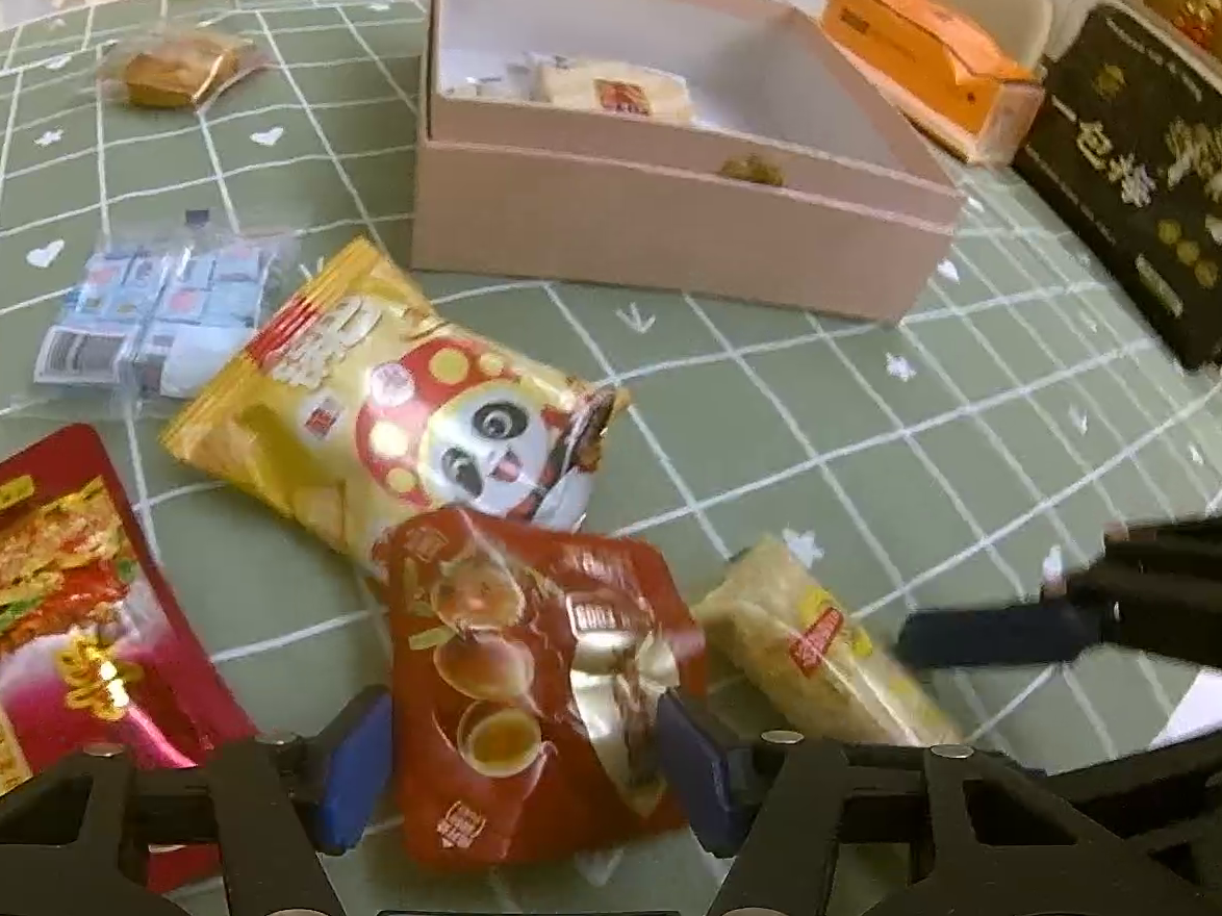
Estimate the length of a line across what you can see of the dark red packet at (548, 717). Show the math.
True span: about 6.6 cm
Endpoints: (537, 528), (557, 858)
Span in pixels = sqrt((557 - 537)^2 + (858 - 528)^2) = 331 px
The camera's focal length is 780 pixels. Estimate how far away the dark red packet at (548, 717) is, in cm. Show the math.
Depth = focal length * true span / span in pixels = 780 * 6.6 / 331 = 15.6 cm
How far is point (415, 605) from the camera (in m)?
0.150
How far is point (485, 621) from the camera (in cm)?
14.9
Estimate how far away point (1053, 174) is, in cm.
42.7
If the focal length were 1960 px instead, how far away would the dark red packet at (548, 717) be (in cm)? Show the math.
Depth = focal length * true span / span in pixels = 1960 * 6.6 / 331 = 39.1 cm
